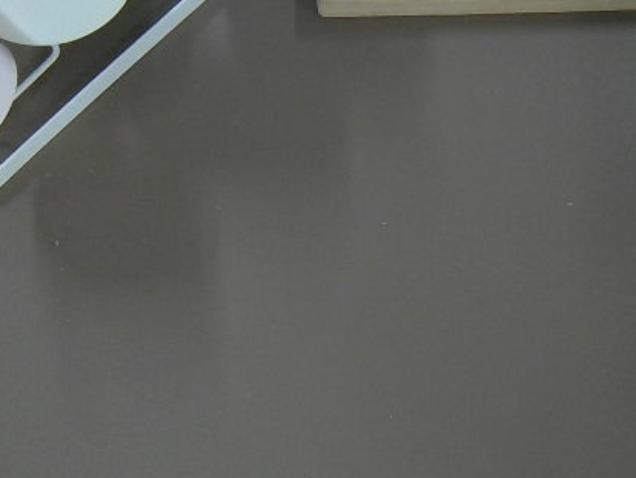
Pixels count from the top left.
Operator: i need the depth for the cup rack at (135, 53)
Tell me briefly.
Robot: Relative to the camera, the cup rack at (135, 53) sits at a depth of 40.1 cm.
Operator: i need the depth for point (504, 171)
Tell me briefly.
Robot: Relative to the camera, point (504, 171) sits at a depth of 38.1 cm.
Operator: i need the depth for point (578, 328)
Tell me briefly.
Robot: Relative to the camera, point (578, 328) sits at a depth of 36.7 cm.
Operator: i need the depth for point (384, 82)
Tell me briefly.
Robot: Relative to the camera, point (384, 82) sits at a depth of 39.3 cm.
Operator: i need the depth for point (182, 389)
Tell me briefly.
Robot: Relative to the camera, point (182, 389) sits at a depth of 37.7 cm.
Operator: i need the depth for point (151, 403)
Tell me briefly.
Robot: Relative to the camera, point (151, 403) sits at a depth of 37.7 cm.
